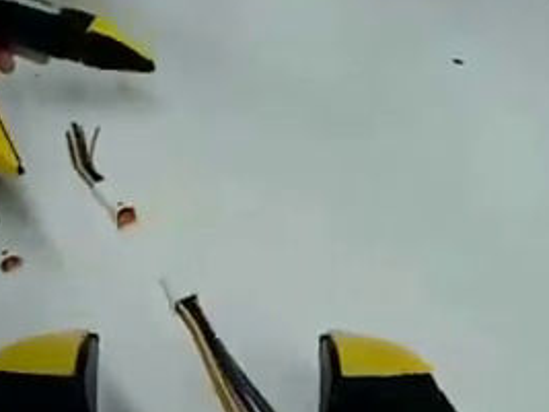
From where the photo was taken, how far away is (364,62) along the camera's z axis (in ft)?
1.093

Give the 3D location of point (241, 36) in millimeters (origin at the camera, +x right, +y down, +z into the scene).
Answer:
(-26, -147, 356)

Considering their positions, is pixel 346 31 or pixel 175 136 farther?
pixel 346 31

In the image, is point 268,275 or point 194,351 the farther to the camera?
point 268,275

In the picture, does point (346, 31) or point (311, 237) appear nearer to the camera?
point (311, 237)

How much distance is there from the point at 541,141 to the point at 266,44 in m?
0.237

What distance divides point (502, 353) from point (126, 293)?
16.1 centimetres

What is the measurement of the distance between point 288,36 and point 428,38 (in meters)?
0.144

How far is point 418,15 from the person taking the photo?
434mm

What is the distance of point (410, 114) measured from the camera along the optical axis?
0.283 metres

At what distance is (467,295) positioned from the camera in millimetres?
181

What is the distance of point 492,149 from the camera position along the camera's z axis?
26.1 cm

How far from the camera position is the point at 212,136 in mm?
249

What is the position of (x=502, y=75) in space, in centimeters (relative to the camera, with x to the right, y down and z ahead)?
(21.3, -10.9, 34.5)

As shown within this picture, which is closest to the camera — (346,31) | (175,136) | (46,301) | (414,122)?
(46,301)

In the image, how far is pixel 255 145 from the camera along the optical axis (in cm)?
24.7

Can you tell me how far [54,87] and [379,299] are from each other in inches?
10.24

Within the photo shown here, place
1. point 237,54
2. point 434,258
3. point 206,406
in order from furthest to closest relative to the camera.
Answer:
1. point 237,54
2. point 434,258
3. point 206,406

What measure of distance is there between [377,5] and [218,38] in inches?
8.22

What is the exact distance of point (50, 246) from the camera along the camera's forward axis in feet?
0.591

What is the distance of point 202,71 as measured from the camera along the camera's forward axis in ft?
1.003

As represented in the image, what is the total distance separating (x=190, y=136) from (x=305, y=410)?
16.6 centimetres

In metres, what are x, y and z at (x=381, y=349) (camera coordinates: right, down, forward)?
(0.027, 0.036, 0.103)
